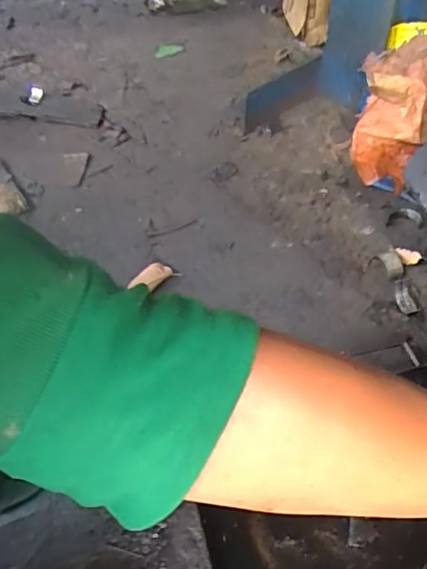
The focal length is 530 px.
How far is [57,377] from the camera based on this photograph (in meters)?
0.17

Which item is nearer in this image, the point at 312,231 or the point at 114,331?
the point at 114,331

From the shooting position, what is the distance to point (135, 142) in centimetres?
141.9

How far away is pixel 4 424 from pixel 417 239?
3.578 ft

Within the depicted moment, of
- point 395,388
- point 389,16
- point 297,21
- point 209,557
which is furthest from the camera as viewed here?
point 297,21

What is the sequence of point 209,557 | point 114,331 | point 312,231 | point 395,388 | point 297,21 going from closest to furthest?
point 114,331, point 395,388, point 209,557, point 312,231, point 297,21

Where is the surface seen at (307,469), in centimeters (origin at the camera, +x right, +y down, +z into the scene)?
(3.9, 7.7, 21.6)

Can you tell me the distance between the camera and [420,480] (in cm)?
22.4

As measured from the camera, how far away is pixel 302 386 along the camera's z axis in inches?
8.39

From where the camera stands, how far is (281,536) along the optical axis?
0.74 m

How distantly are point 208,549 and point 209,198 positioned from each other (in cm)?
79.5

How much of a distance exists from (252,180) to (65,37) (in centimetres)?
103.4

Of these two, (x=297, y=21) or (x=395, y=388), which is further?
(x=297, y=21)

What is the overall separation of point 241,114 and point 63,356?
133.1 cm

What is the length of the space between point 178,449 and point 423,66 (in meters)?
1.29

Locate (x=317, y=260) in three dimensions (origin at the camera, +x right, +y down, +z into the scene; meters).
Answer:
(0.226, -0.053, 1.146)

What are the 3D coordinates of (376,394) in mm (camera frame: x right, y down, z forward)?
(71, 48, 225)

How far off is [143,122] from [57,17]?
79.5 cm

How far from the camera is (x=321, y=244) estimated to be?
1.14m

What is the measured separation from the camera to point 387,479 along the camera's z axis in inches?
8.67

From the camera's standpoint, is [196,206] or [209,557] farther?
[196,206]

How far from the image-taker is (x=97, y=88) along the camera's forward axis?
64.32 inches

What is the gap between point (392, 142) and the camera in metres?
1.30
